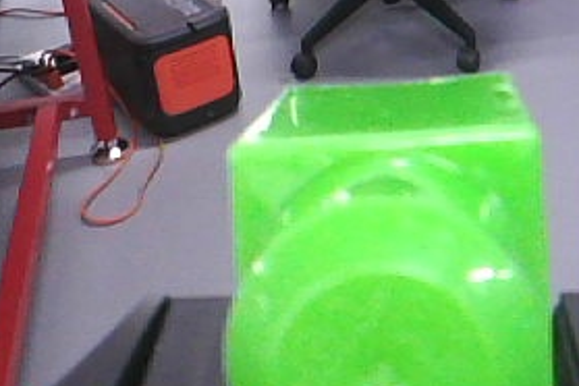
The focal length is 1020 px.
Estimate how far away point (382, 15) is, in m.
2.590
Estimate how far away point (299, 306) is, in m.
0.086
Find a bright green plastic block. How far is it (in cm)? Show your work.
Position in the image: (393, 308)
Endpoints: (226, 352), (550, 342)
Span in the image = √((550 − 226)² + (352 − 342)²) = 324 px
Physical span ≈ 2.9 cm
Distance = focal length × physical span ÷ span in the image = 1020 × 2.9 ÷ 324 = 9.1 cm
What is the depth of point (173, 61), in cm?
208.0
